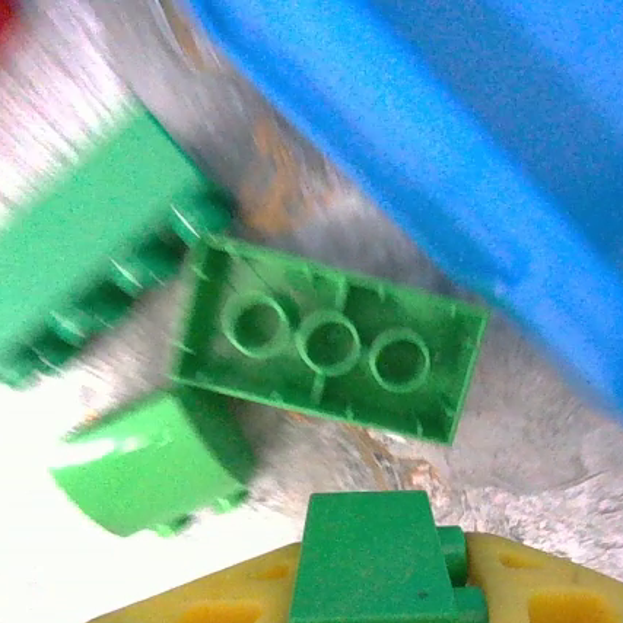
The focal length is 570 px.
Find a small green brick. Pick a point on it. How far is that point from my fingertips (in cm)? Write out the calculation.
Where the fingertips would meet: at (390, 566), depth ~ 9.3 cm
Small green brick: at (375, 590), depth ~ 6.8 cm
Ahead = object depth - fingertip depth = 6.8 - 9.3 = -2.5 cm
Right of the fingertips ~ -0.2 cm
Down from the fingertips ~ -0.7 cm
Distance = sqrt(ahead**2 + right**2 + down**2) = sqrt((-2.5)**2 + (-0.2)**2 + (-0.7)**2) = 2.6 cm
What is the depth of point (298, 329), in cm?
12.9
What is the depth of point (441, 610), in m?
0.065
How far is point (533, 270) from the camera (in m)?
0.090
